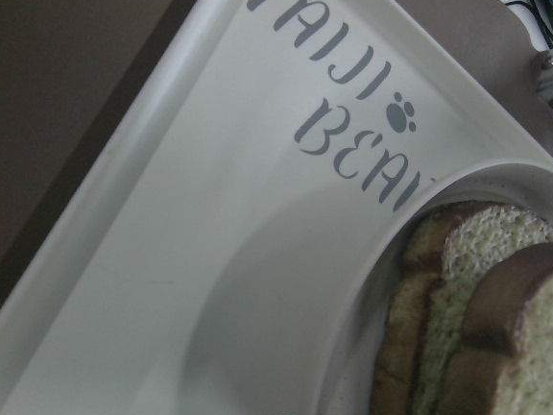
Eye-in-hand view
How far is the surface at 180,239 from the bread located at 479,328? (in cm) Answer in a sentence. -> The 3D distance between the surface at 180,239 and the bread located at 479,328 comes to 10.5 centimetres.
Estimate how far from the lens the surface at 180,239 is. (in cm) Answer in a sentence. -> The z-distance from the camera to the surface at 180,239 is 16.1 centimetres.
Between the bread located at 479,328 and the surface at 235,167, which is further from where the shot was taken? Answer in a sentence. -> For the surface at 235,167 versus the bread located at 479,328, the deeper object is the surface at 235,167.
Can you tell how far the surface at 79,201 is from the camera? (in cm) Answer in a sentence. -> The surface at 79,201 has a depth from the camera of 14.2 centimetres.
Distance of the surface at 344,27 from the lens? (in cm) Answer in a sentence. -> Measured from the camera, the surface at 344,27 is 20.9 centimetres away.
